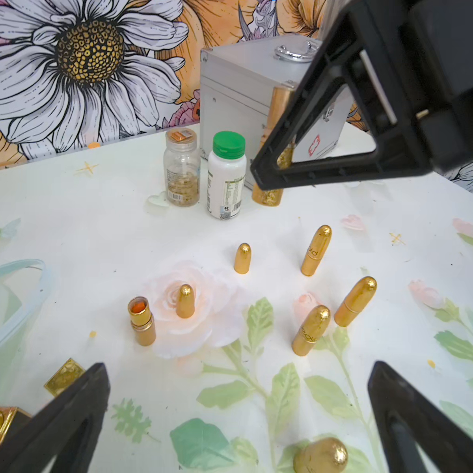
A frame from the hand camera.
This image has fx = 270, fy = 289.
Q1. Find the left/right offset of the gold lipstick near 359,296 relative to the tips of the gripper. [inches] A rough figure will do. Format: JSON Use signs: + is left.
A1. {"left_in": -5}

Q2. Does aligning the hand with the cap near 228,140 involve moving right? Format: JSON
A2. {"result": false}

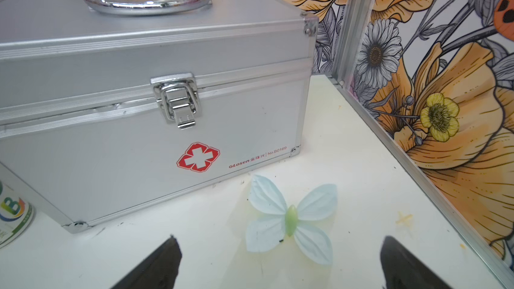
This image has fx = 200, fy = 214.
Q3. Find the left/right offset of the metal case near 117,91 relative to the tips of the gripper. [inches] A rough figure will do. Format: JSON Use signs: + is left.
A3. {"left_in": 5}

